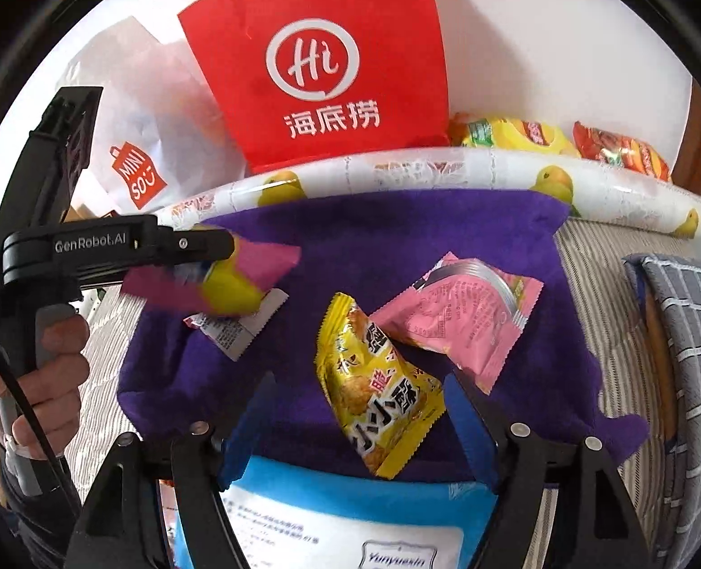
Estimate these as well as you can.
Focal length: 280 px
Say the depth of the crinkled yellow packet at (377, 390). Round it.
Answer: 12 centimeters
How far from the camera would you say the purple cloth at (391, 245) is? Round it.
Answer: 23 centimeters
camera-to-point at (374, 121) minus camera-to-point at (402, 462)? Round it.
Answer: 12 centimeters
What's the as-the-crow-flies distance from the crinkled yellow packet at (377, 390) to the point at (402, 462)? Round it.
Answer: 4 centimeters
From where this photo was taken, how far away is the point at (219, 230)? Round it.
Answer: 15 centimeters
